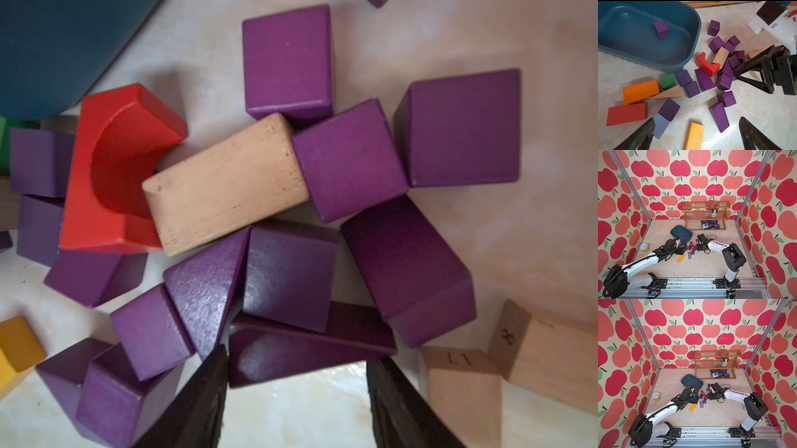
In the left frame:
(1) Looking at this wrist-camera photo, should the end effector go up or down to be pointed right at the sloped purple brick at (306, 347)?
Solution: Up.
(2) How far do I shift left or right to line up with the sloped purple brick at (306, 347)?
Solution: 0.004 m right.
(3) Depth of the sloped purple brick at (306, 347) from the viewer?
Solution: Around 0.085 m.
